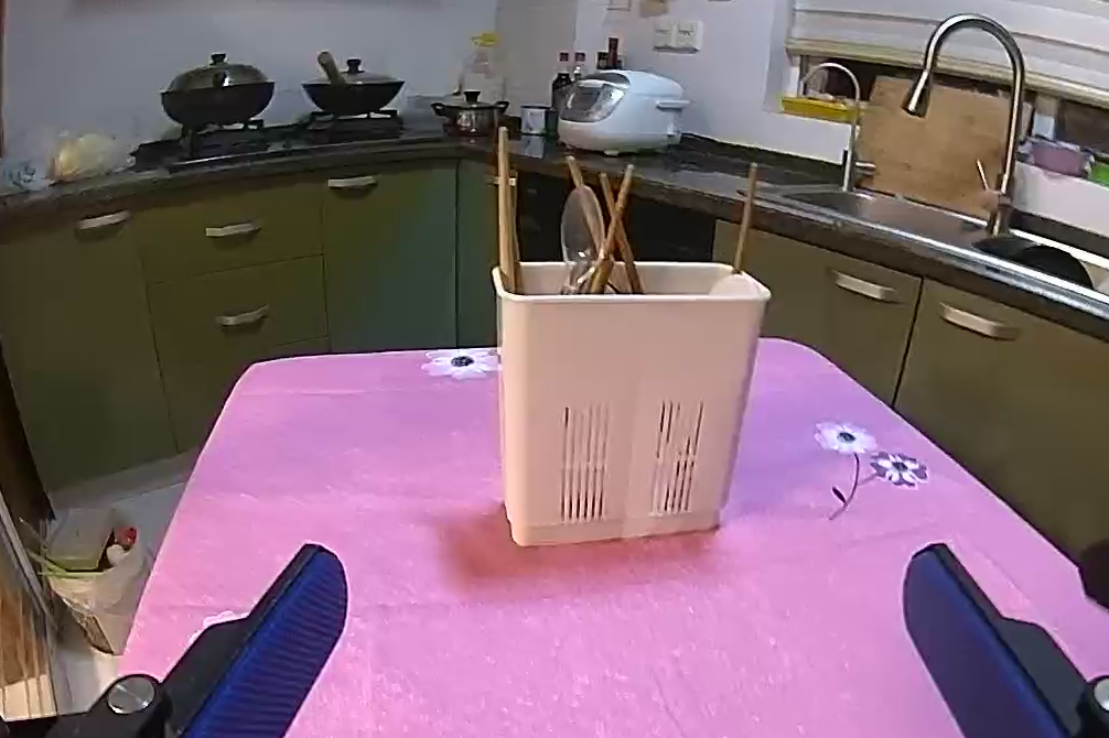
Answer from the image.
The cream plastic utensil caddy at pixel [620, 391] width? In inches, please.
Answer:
About 5.4 inches.
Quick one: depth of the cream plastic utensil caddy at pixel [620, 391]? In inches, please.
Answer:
About 14.2 inches.
